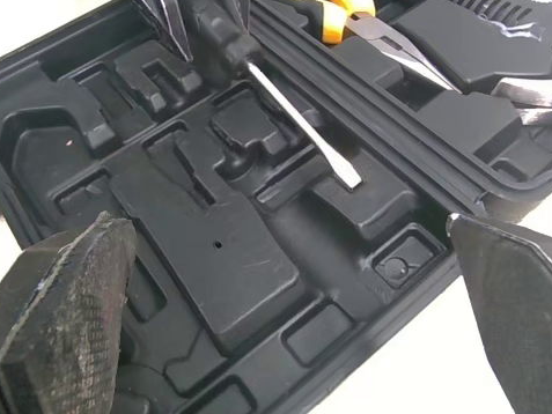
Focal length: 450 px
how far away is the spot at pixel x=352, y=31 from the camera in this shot 23.2 centimeters.
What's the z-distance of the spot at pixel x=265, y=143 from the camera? Approximately 20.3 centimeters.
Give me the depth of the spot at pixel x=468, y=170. 18.3 centimeters, roughly.
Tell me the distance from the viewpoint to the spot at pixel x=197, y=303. Maybe 16.5 centimeters.
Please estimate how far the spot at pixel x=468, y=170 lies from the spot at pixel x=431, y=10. My estimate is 10.0 centimeters.
